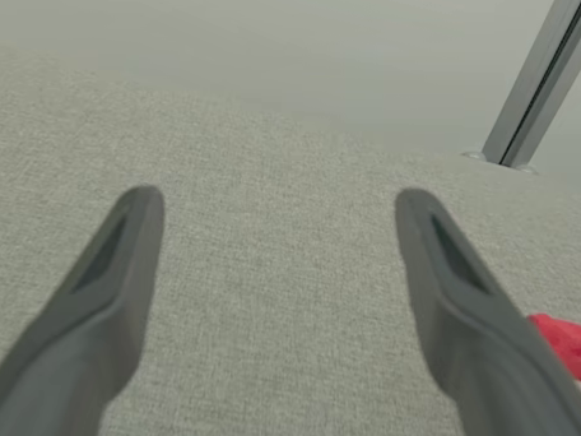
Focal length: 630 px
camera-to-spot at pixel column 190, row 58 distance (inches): 30
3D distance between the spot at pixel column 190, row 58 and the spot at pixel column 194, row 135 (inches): 16
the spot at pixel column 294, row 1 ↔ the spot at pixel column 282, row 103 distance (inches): 5
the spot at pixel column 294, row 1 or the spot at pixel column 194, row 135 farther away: spot at pixel column 294, row 1
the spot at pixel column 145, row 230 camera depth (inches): 4
